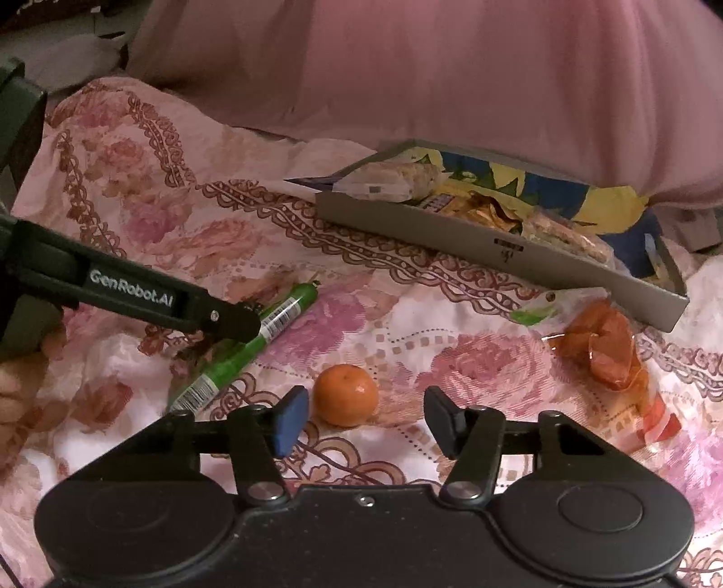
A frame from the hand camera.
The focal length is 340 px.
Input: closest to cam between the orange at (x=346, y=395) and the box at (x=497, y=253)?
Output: Should be the orange.
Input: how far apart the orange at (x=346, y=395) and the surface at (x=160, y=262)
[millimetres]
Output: The distance is about 244 millimetres.
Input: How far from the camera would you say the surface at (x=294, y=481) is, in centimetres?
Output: It's roughly 14.5 centimetres from the lens.
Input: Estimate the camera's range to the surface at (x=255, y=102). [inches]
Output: 26.9 inches.
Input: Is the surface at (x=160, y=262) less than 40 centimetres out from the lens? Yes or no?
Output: Yes.
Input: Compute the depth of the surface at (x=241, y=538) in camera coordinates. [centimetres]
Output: Roughly 4.3 centimetres.
